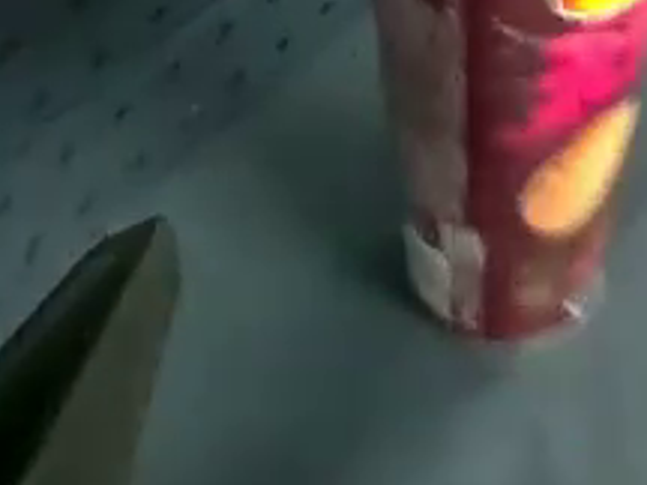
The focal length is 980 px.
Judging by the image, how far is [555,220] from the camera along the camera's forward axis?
0.268 metres

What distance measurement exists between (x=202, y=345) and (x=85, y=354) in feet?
0.807

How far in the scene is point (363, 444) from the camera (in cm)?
31.6

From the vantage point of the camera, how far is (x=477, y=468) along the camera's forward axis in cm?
30.4

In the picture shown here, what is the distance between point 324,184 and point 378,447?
4.39 inches

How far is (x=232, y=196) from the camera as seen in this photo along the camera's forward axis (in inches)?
15.13

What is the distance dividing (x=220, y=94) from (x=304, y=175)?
0.045 m

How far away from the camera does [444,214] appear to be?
27.5 cm

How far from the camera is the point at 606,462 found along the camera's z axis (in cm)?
29.8

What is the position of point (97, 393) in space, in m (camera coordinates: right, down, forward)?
(-0.022, 0.016, 0.104)

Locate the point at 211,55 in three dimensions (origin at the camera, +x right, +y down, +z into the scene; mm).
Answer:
(-40, -68, 381)

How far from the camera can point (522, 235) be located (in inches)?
10.71

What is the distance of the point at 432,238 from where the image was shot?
0.289 metres

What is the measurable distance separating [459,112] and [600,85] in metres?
0.034

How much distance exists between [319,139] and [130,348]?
11.28 inches

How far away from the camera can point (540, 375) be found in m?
0.320

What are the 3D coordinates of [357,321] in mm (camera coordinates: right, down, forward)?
(13, 28, 343)
